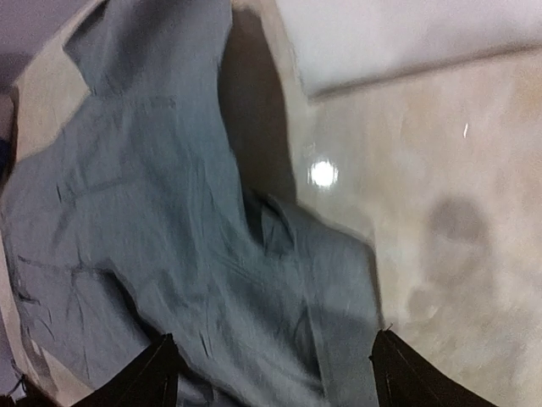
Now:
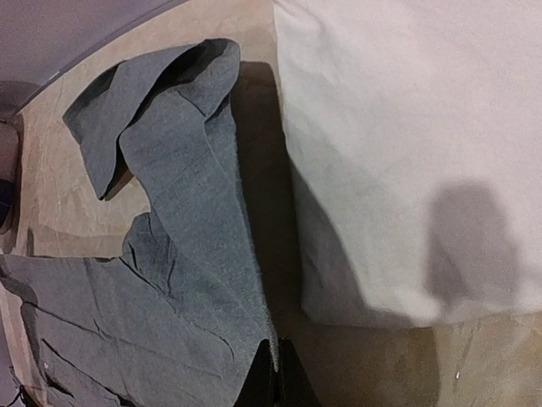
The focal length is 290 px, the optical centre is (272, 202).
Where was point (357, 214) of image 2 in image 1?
out of view
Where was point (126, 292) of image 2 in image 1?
[125, 161]
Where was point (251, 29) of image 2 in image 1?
out of view
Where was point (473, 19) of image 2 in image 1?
out of view
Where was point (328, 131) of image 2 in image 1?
out of view
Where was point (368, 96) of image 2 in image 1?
out of view
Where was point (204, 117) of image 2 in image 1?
out of view
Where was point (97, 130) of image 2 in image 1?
[100, 38]
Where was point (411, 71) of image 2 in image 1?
out of view
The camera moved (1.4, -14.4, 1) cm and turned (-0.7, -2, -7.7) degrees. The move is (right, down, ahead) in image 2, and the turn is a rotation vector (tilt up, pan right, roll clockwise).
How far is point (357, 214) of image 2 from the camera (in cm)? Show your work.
Same point in image 1: out of view, so can't triangulate
Depth by eye ≈ 13.8 cm
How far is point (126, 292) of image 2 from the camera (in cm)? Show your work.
Same point in image 1: (125, 161)
Lens distortion: too large to triangulate
Depth by eye ≈ 24.2 cm
